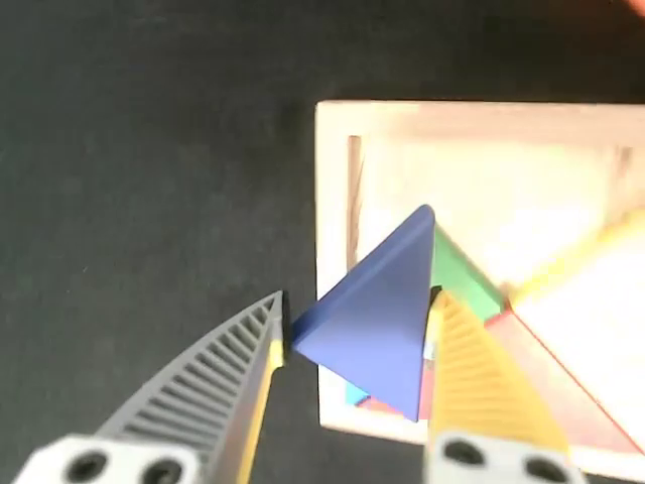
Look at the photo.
**Which of the wooden tray located at (333, 202) and the blue triangle located at (382, 304) is at the greater distance from the camera?
a: the blue triangle b: the wooden tray**
b

**Which of the point at (203, 292) and the point at (325, 236) is at the greater distance from the camera?
a: the point at (325, 236) b: the point at (203, 292)**
b

**Which of the point at (576, 112) and the point at (593, 357) is at the greater distance from the camera?
a: the point at (593, 357) b: the point at (576, 112)**
a

**Which of the point at (133, 25) and the point at (35, 403) is at the greater distance from the camera?
a: the point at (35, 403) b: the point at (133, 25)**
a

**Estimate the distance that separates the blue triangle located at (382, 304) and the wooden tray located at (333, 202).
a: 0.09 m b: 0.05 m c: 0.02 m**
b

**If you measured straight from the point at (329, 90) to the point at (593, 357) with a ruler, what would you get?
a: 0.25 m b: 0.51 m c: 0.12 m**
c

**Find out if the point at (329, 90) is farther than 0.07 m from the camera
a: Yes b: No**
a

